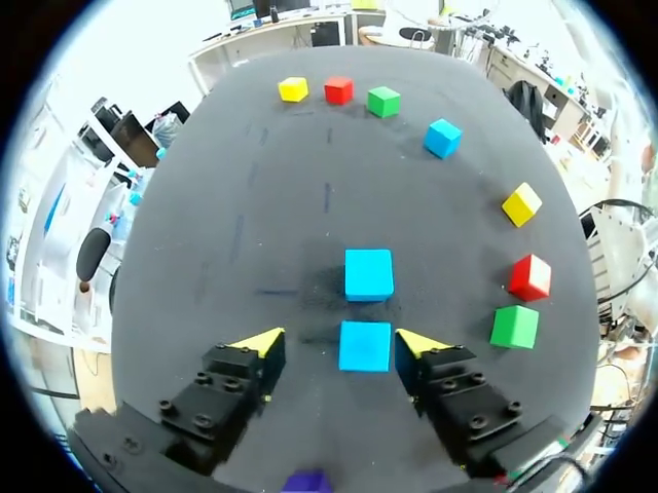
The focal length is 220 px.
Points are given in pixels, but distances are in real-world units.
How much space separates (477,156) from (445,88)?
193mm

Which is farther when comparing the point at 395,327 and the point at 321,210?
the point at 321,210

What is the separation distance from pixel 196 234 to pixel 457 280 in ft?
0.82

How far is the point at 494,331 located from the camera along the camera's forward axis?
13.7 centimetres

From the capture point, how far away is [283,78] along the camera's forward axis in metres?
0.31

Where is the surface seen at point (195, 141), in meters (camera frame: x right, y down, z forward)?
(-0.229, -0.176, 0.257)

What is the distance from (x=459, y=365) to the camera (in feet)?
0.20

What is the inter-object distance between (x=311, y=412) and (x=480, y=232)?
212 mm

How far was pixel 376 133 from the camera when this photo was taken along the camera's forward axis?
225mm

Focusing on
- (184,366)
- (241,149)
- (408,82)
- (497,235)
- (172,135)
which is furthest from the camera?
(172,135)

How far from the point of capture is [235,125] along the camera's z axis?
0.26m

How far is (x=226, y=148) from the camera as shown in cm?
23.7

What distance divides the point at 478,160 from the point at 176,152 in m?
0.44

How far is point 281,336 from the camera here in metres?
0.10

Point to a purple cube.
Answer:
[306,481]

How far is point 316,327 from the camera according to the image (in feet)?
0.51

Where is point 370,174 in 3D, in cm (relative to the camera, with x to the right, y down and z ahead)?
(3.1, -7.6, 20.2)

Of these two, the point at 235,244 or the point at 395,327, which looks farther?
the point at 235,244
